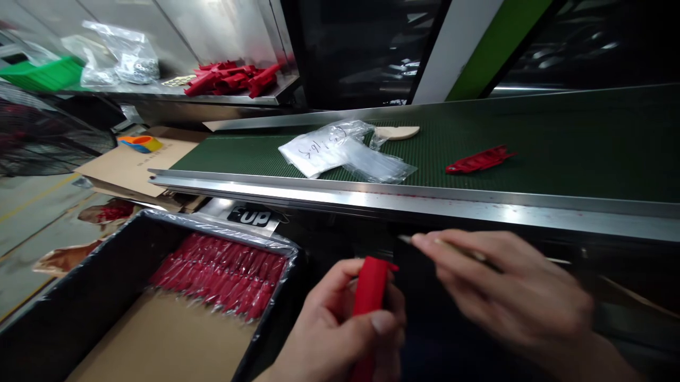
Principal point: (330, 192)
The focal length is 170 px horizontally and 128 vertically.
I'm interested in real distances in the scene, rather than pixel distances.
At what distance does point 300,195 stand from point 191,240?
1.833 feet

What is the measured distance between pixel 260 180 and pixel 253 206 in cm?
32.4

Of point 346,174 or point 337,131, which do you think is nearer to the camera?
point 346,174

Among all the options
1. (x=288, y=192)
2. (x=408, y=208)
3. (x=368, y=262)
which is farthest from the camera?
(x=288, y=192)

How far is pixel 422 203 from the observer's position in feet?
0.91

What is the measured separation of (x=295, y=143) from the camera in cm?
44.9

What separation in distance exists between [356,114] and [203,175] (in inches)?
18.63

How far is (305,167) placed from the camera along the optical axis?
0.39 m

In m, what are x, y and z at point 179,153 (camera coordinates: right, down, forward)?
(-0.655, -0.223, 0.734)

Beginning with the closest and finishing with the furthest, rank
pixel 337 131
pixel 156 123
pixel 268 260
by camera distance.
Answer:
pixel 337 131 < pixel 268 260 < pixel 156 123

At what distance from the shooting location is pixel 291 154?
42.4 centimetres

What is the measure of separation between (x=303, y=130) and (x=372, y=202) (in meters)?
0.39

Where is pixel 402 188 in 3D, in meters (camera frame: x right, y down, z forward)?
(0.128, -0.008, 0.298)

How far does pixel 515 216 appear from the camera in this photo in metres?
0.23

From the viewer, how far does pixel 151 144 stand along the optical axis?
76.1cm

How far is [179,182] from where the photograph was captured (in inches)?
19.05

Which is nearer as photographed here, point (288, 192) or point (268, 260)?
point (288, 192)

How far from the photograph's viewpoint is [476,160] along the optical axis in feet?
1.00

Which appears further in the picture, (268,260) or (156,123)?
(156,123)

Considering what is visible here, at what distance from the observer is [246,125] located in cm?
63.2

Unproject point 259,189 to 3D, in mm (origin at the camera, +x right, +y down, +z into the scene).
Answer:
(-159, -7, 385)

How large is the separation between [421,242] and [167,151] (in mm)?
1059

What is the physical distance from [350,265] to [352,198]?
7.30 inches
